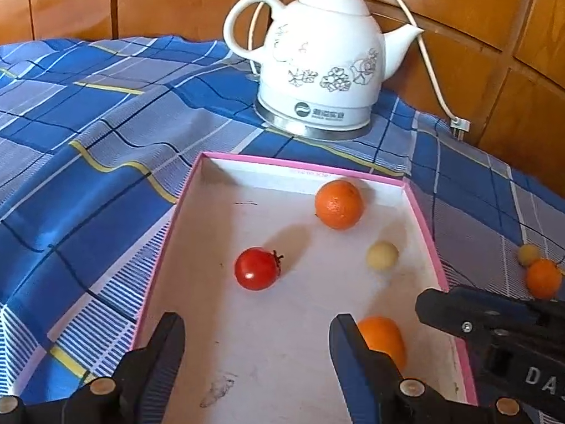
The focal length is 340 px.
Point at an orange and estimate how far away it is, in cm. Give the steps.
Location: (336, 201)
Endpoints: (339, 180), (339, 229)
Span in pixels = 229 - 180 = 49 px
True span ≈ 3.8 cm
Depth = focal length × true span / span in pixels = 340 × 3.8 / 49 = 26.4 cm
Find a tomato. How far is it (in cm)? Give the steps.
Location: (256, 268)
Endpoints: (234, 263), (279, 275)
Span in pixels = √((279 - 234)² + (275 - 263)²) = 47 px
True span ≈ 2.9 cm
Depth = focal length × true span / span in pixels = 340 × 2.9 / 47 = 21.0 cm
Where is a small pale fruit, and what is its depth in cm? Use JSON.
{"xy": [383, 256], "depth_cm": 23.6}
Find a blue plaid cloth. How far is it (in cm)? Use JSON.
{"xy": [29, 186], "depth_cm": 24.9}
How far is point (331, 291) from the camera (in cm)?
22.8
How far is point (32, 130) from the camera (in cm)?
35.0
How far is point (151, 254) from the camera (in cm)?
23.8
